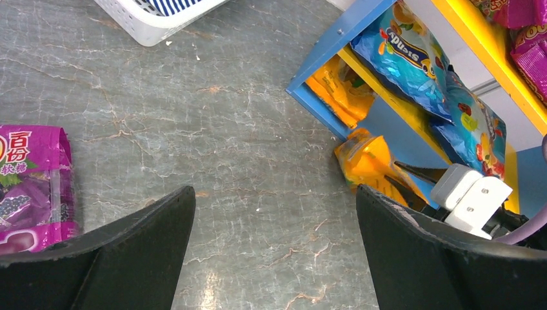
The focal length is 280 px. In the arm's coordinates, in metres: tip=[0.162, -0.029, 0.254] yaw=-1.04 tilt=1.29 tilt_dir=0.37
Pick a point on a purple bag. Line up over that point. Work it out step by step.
Purple bag: pixel (39, 224)
Where the gripper would land: (178, 232)
Error right in the image ≈ -0.131 m
Error up in the image ≈ -0.004 m
Image right, in the arm's axes = (cos(yaw), sin(yaw)) = (cos(-1.04), sin(-1.04)) = (0.506, -0.862)
Image up, in the arm's axes = (-sin(yaw), cos(yaw)) = (0.862, 0.506)
Move = error right × image right + error up × image up = -0.131 × (0.506, -0.862) + (-0.004) × (0.862, 0.506) = (-0.070, 0.111) m
Target = tip + move = (0.162, -0.029) + (-0.070, 0.111) = (0.092, 0.082) m
Length of the move = √((-0.070)² + 0.111²) = 0.131 m
Lined up before the move (within 0.02 m)? 0.131 ≥ 0.02, so no
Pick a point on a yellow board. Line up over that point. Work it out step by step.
Yellow board: pixel (483, 35)
Where the gripper would land: (178, 232)
Error right in the image ≈ 0.273 m
Error up in the image ≈ 0.216 m
Image right, in the arm's axes = (cos(yaw), sin(yaw)) = (cos(-1.04), sin(-1.04)) = (0.506, -0.862)
Image up, in the arm's axes = (-sin(yaw), cos(yaw)) = (0.862, 0.506)
Move = error right × image right + error up × image up = 0.273 × (0.506, -0.862) + 0.216 × (0.862, 0.506) = (0.324, -0.126) m
Target = tip + move = (0.162, -0.029) + (0.324, -0.126) = (0.486, -0.155) m
Length of the move = √(0.324² + (-0.126)²) = 0.348 m
Lined up before the move (within 0.02 m)? 0.348 ≥ 0.02, so no
